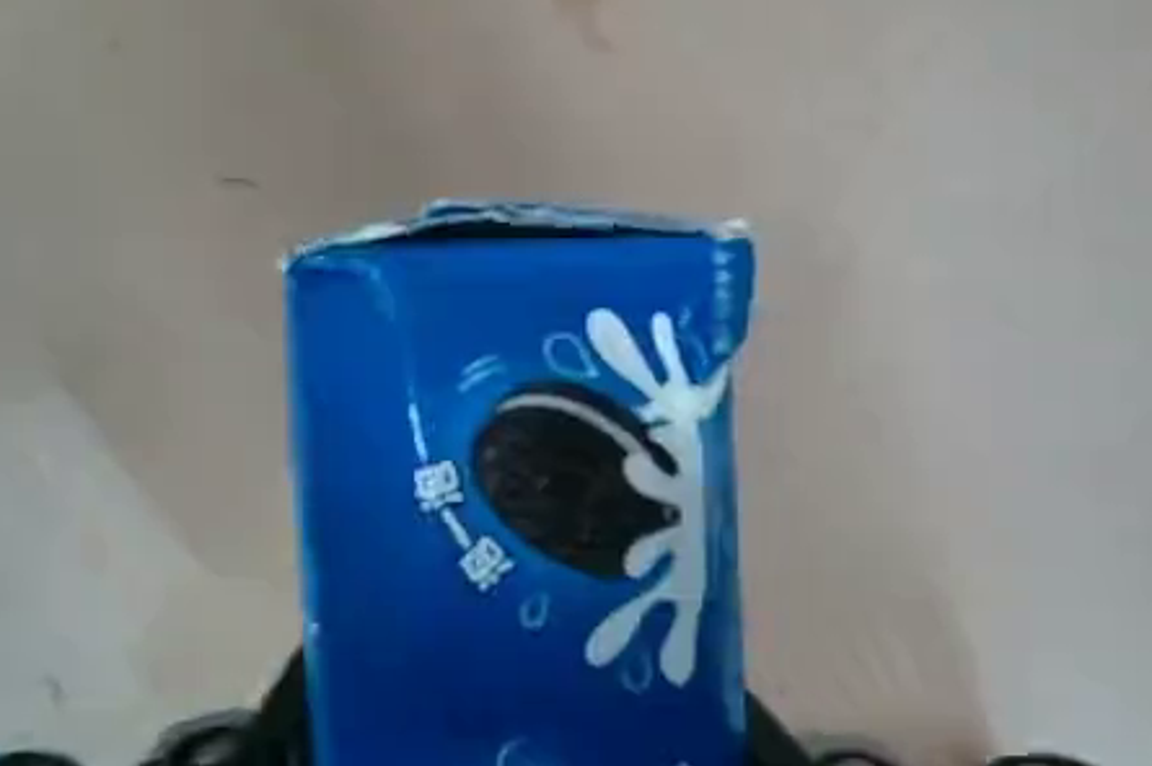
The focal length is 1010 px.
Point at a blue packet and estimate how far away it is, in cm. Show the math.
Pixel: (511, 404)
Opposite edges: (304, 571), (736, 571)
Apparent span = 736 - 304 = 432 px
True span ≈ 4.4 cm
Depth = focal length * true span / apparent span = 1010 * 4.4 / 432 = 10.3 cm
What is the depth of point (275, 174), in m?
0.515
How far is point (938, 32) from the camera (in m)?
0.452
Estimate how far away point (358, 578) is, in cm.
10.1
